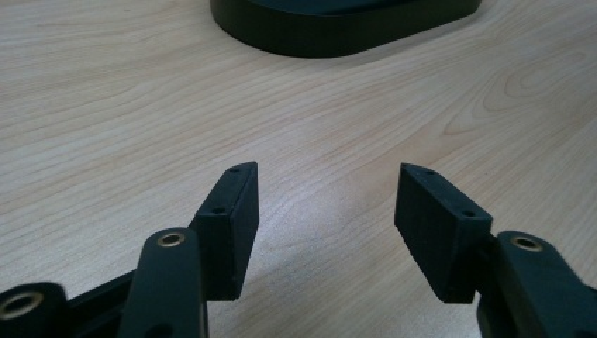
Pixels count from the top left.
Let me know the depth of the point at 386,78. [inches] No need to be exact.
About 8 in.
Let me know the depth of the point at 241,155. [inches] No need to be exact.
About 6 in.
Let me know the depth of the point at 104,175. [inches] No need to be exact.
About 6 in.
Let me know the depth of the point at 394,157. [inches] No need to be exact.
About 7 in.
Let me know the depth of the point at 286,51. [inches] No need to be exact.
About 8 in.
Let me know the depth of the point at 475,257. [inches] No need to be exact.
About 3 in.
